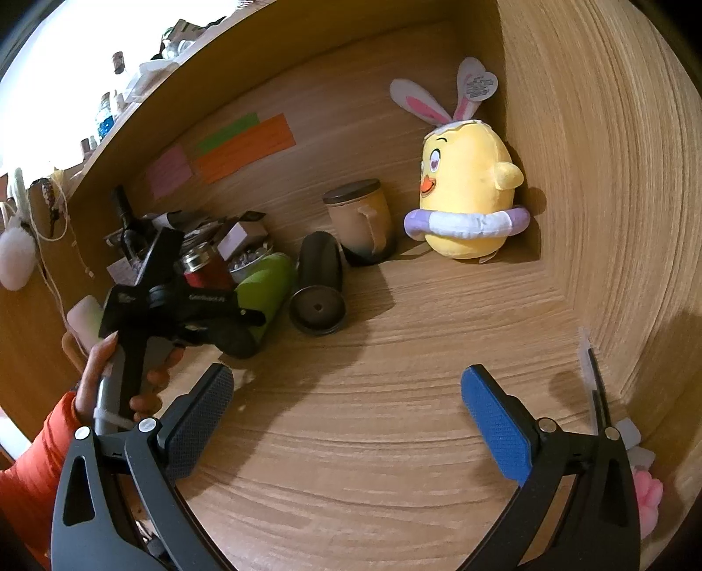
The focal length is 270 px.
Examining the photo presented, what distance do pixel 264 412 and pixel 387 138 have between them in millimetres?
410

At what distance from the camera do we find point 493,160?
0.234m

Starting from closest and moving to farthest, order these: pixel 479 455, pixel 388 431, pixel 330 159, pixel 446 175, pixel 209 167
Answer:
1. pixel 479 455
2. pixel 388 431
3. pixel 446 175
4. pixel 330 159
5. pixel 209 167

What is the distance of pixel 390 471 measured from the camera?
14.9 centimetres

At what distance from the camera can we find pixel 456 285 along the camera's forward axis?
30.0cm

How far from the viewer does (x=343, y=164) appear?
0.417m

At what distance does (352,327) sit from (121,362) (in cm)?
23.6

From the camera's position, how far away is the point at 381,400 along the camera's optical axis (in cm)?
20.3

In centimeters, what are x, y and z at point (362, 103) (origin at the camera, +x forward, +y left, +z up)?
(35.1, -2.6, 29.6)

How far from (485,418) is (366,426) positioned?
122 millimetres

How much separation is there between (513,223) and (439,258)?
138 millimetres

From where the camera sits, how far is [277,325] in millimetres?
350

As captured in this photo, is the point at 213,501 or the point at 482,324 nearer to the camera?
the point at 213,501

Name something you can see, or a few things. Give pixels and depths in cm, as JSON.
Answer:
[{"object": "beige mug", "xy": [361, 220], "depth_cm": 36.6}]

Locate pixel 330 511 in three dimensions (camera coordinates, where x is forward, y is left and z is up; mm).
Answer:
(133, 10, -142)

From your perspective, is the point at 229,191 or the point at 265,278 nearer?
the point at 265,278

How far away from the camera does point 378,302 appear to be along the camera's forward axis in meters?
0.322

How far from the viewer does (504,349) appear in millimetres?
199
